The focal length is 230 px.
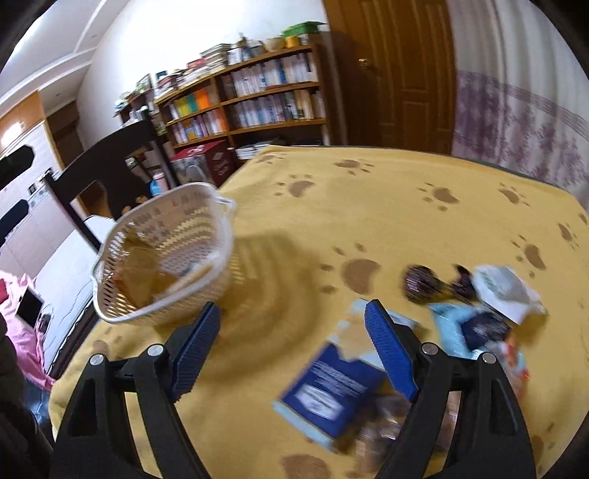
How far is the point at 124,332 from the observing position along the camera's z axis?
0.642ft

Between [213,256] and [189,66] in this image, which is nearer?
[213,256]

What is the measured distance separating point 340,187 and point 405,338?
27.8 cm

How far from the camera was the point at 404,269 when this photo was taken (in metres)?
0.210

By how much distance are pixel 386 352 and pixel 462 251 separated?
200 millimetres

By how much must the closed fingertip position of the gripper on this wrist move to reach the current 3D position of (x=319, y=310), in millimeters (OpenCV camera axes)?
(24, 25, 71)

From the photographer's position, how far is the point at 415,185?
1.002 ft

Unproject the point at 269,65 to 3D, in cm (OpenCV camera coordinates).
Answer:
(-15.4, -117.5, 116.5)

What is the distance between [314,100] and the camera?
1234 mm

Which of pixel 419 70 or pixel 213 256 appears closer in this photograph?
pixel 213 256

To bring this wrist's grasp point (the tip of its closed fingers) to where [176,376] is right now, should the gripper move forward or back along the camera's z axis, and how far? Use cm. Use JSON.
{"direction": "back", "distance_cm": 6.9}

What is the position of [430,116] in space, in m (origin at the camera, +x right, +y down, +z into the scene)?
(0.919, -0.834, 1.127)

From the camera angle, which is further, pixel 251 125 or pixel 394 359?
pixel 251 125

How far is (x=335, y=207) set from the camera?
295mm

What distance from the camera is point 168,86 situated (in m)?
1.417

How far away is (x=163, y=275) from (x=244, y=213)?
15.2cm

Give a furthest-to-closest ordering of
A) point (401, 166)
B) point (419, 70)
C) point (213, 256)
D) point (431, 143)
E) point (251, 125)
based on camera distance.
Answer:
point (251, 125)
point (431, 143)
point (419, 70)
point (401, 166)
point (213, 256)

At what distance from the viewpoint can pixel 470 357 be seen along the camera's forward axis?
101 mm

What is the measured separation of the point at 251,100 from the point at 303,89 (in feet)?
1.390

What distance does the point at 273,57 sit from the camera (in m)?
1.104

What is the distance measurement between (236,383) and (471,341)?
184 mm

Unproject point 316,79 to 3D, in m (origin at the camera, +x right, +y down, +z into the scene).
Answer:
(0.150, -1.009, 1.133)

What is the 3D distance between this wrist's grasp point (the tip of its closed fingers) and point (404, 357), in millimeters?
74

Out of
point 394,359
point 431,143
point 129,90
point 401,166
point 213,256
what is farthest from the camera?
point 129,90

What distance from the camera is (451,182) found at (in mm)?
293

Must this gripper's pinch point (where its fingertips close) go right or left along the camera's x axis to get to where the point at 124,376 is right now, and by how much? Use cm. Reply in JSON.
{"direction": "left", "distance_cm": 6.2}

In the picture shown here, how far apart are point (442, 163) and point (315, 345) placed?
14.98 inches
